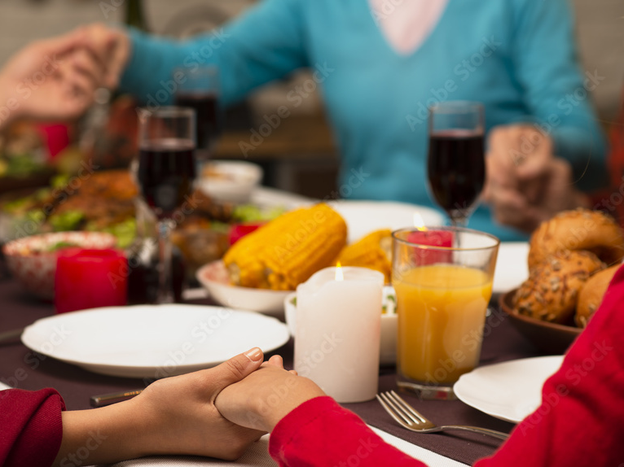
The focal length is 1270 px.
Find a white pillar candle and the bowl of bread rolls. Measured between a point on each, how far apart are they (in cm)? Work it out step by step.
White pillar candle: at (340, 332), depth ~ 103.5 cm
Bowl of bread rolls: at (565, 277), depth ~ 109.9 cm
Offset in the image plane ~ 20.5 cm
Depth offset = 109.9 - 103.5 = 6.4 cm
Distance = sqrt(offset in the image plane**2 + depth offset**2) = sqrt(20.5**2 + 6.4**2) = 21.5 cm
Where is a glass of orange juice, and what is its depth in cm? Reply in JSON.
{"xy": [441, 305], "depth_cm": 104.5}
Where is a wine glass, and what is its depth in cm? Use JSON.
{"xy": [165, 176], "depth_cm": 127.5}
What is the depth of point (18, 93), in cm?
167.7
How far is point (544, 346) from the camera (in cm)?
111.6
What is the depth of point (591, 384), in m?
0.80
